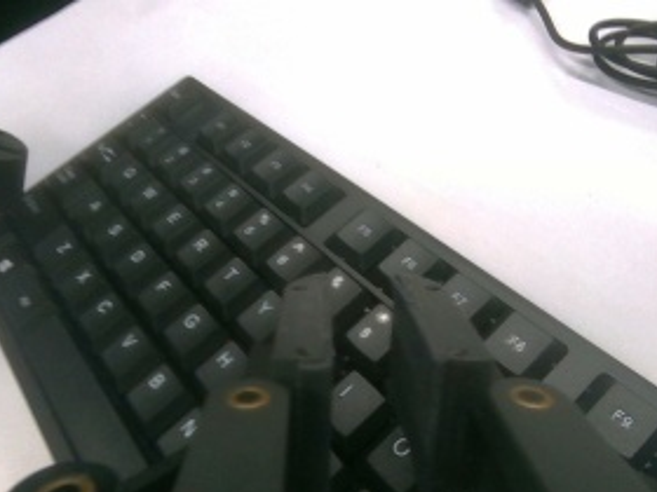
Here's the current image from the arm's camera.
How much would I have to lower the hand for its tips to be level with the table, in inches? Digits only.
1.9

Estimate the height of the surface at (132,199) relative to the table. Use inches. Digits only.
0.7

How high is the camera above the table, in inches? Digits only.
5.7

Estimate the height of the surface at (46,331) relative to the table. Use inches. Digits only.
0.6

